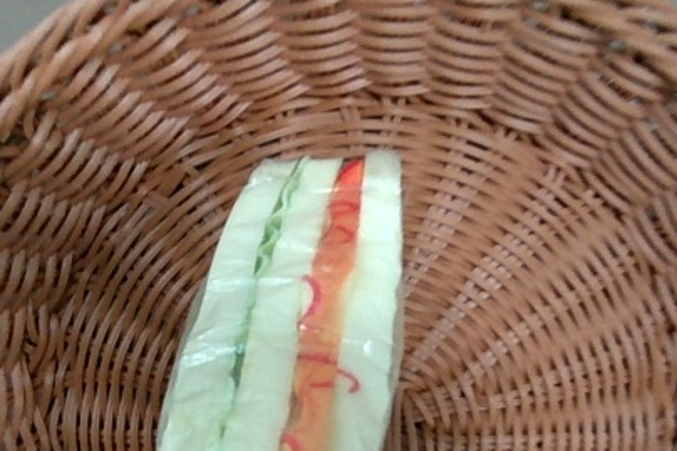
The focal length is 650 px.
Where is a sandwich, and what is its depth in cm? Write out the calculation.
Location: (279, 445)
Edges: (161, 416), (385, 433)
Span in the image = √((385 - 161)² + (433 - 416)²) = 225 px
Actual span ≈ 5.0 cm
Distance = focal length × actual span / span in the image = 650 × 5.0 / 225 = 14.4 cm
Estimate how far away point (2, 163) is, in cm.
18.3
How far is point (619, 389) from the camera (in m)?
0.219
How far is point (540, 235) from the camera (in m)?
0.216
